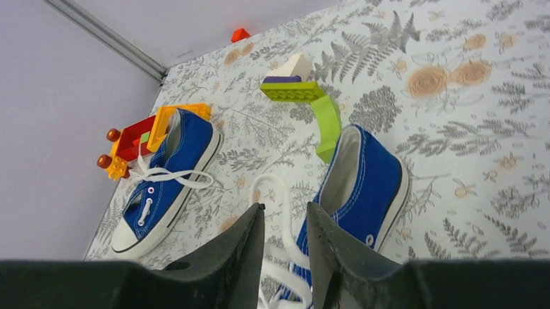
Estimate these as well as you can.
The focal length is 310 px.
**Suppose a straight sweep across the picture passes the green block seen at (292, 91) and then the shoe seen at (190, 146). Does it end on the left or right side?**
left

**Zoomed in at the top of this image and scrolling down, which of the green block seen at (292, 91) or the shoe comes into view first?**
the green block

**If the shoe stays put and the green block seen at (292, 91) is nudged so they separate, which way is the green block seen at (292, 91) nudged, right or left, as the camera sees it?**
right

